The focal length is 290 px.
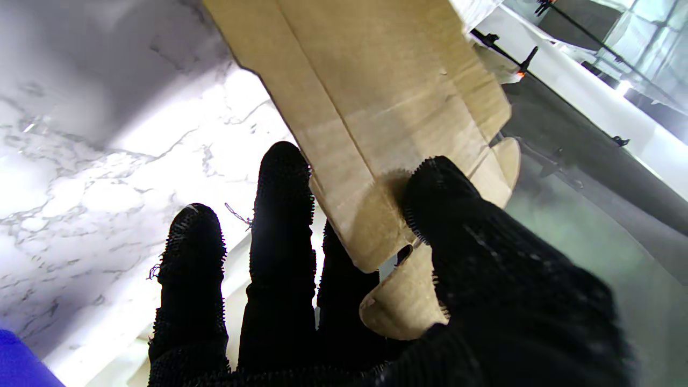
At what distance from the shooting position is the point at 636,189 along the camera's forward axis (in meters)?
0.898

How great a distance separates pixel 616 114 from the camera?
63.32 inches

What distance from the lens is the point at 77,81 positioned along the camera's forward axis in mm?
106

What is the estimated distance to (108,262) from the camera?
0.199m

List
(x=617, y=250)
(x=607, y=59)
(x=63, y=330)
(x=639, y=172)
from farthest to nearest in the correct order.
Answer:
(x=607, y=59)
(x=639, y=172)
(x=617, y=250)
(x=63, y=330)

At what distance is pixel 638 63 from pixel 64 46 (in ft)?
8.075

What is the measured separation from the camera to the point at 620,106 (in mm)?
1627

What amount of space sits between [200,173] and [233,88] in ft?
0.233

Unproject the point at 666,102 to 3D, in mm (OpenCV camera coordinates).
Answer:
(1796, -519, 1562)

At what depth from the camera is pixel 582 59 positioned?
5.642 ft

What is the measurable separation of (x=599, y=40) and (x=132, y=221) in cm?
238.0

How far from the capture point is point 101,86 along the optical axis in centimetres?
11.4

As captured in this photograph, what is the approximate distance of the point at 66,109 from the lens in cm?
11.0

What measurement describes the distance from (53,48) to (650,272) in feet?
3.986

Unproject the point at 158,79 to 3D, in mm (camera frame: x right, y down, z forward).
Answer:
(-80, -53, 132)

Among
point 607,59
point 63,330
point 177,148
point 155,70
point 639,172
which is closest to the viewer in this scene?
point 155,70

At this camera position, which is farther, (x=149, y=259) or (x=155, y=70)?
(x=149, y=259)

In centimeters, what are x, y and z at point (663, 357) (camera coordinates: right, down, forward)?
(80.0, 39.3, 69.8)

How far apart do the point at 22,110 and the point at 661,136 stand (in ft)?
8.089

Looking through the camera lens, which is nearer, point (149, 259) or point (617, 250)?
point (149, 259)

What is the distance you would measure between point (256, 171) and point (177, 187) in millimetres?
92

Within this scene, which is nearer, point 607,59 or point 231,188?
point 231,188

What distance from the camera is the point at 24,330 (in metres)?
0.178
